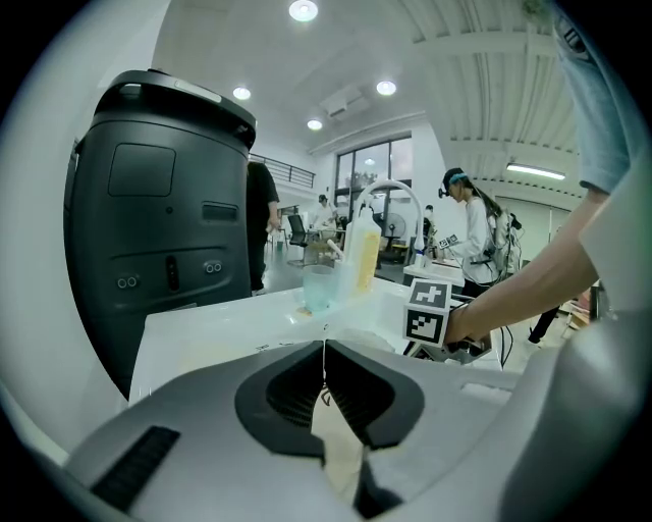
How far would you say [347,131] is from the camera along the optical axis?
174.31 inches

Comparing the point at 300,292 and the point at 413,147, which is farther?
the point at 413,147

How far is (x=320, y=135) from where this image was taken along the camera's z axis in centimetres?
484.5

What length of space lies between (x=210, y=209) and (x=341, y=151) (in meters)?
6.655

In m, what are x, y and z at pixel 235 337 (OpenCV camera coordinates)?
(-0.147, 0.123, 0.219)

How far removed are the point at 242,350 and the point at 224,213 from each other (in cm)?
38.4

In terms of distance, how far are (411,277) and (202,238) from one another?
3.709 ft

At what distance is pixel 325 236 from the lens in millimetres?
2976

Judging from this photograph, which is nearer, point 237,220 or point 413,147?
point 237,220

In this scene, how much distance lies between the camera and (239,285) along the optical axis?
0.493 m

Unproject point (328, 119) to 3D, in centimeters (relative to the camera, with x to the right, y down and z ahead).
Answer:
(12.1, -487.4, 411.1)

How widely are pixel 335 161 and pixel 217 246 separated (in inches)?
264.60

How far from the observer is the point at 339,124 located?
4339 mm

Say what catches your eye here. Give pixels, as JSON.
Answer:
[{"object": "tall black appliance", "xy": [162, 214]}]

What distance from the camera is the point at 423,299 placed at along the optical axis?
177 mm

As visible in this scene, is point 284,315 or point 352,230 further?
point 352,230

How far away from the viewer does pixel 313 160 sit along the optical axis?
5.945 meters

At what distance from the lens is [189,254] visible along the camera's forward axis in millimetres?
326
